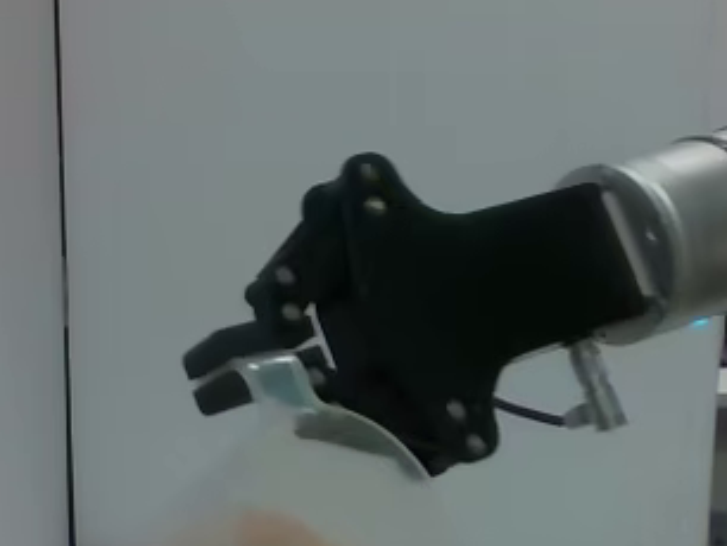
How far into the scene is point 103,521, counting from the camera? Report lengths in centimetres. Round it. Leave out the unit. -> 92
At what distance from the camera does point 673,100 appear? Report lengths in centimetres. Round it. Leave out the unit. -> 79
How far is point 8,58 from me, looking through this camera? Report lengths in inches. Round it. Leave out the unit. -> 32
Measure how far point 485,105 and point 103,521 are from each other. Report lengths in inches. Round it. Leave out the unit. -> 14
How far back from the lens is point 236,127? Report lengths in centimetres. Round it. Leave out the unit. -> 86
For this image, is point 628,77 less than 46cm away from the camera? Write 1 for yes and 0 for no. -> 0
